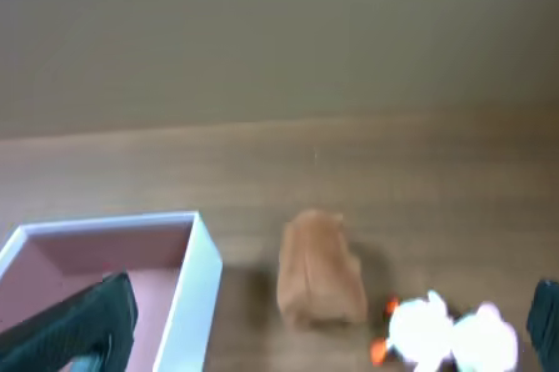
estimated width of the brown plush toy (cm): 7.8
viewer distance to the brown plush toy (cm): 35.3
